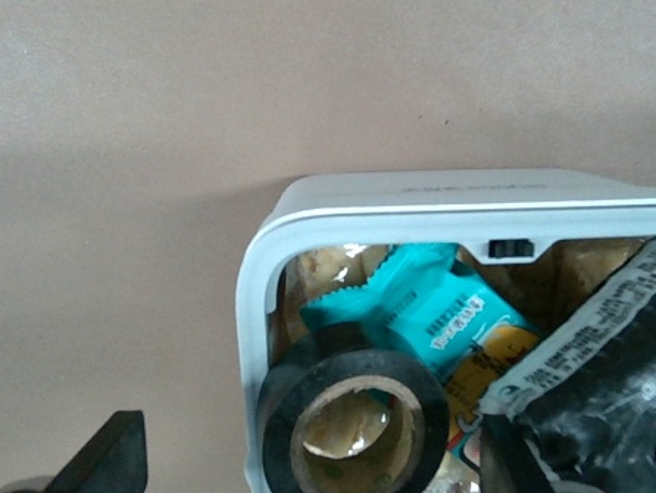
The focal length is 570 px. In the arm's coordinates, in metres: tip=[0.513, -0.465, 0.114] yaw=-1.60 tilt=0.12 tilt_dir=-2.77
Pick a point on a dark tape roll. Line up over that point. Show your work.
Dark tape roll: pixel (353, 492)
Where the gripper would land: (314, 450)
Error right in the picture ~ 0.010 m
Error up in the picture ~ -0.010 m
Picture right, in the arm's axes = (cos(yaw), sin(yaw)) = (cos(-1.60), sin(-1.60)) = (-0.029, -1.000)
Picture up, in the arm's axes = (-sin(yaw), cos(yaw)) = (1.000, -0.029)
Move = error right * picture right + error up * picture up = 0.010 * (-0.029, -1.000) + (-0.010) * (1.000, -0.029) = (-0.010, -0.010) m
New position = tip + move = (0.513, -0.465) + (-0.010, -0.010) = (0.503, -0.475) m
Length of the move = sqrt((-0.010)**2 + (-0.010)**2) = 0.014 m
Lined up before the move (within 0.02 m)? 0.014 < 0.02, so yes
